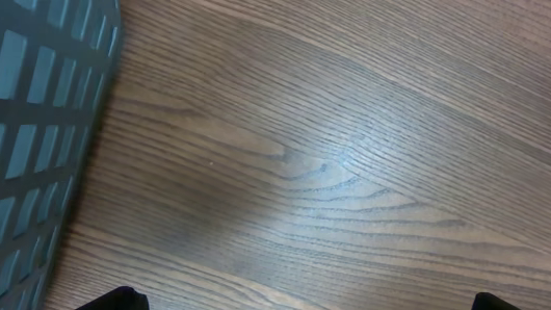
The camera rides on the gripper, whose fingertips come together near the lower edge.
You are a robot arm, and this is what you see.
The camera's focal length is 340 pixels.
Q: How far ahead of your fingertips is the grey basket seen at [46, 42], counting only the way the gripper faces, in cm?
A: 8.8
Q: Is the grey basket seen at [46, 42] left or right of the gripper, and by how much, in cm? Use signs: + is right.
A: -11.2
